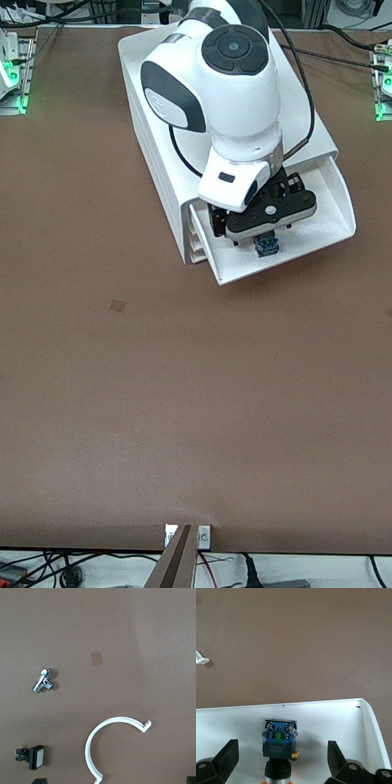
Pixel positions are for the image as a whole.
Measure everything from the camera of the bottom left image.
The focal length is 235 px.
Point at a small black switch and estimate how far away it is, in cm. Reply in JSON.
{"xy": [34, 757], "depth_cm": 53.4}
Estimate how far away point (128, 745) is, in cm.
56.0
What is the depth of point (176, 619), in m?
0.539
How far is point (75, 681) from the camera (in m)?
0.550
